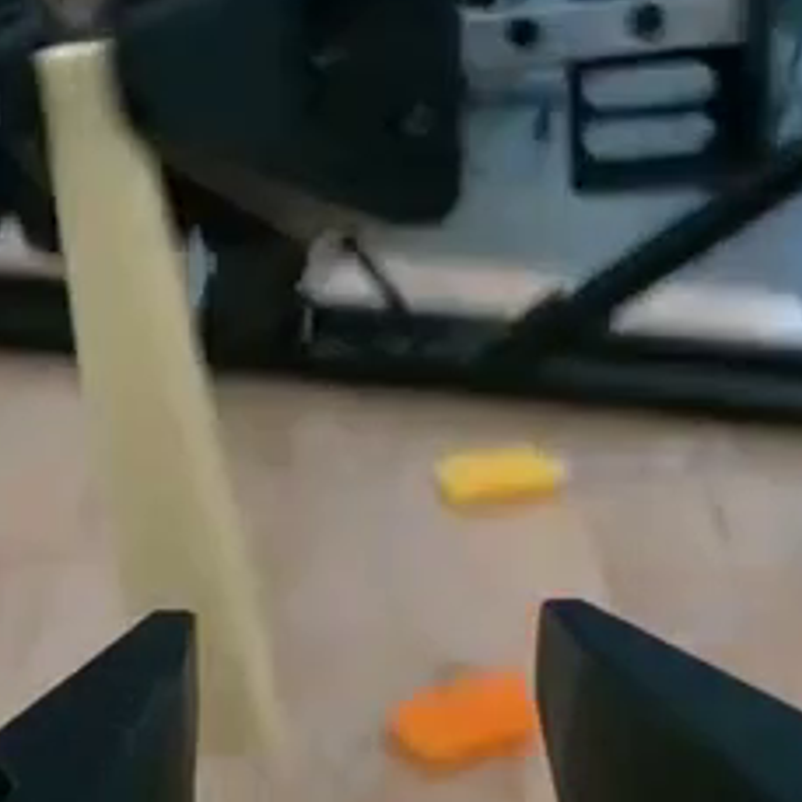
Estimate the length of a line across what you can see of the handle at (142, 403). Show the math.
Real size ≈ 1.7 cm
Endpoints: (84, 416), (211, 388)
Apparent size = √((211 − 84)² + (416 − 388)²) = 130 px
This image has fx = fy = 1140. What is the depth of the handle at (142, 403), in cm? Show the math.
Depth = focal length × real size / apparent size = 1140 × 1.7 / 130 = 14.9 cm
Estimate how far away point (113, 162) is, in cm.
13.8
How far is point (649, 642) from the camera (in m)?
0.094
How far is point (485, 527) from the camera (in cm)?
52.8
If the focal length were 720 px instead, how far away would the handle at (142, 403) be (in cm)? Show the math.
Depth = focal length × real size / apparent size = 720 × 1.7 / 130 = 9.4 cm
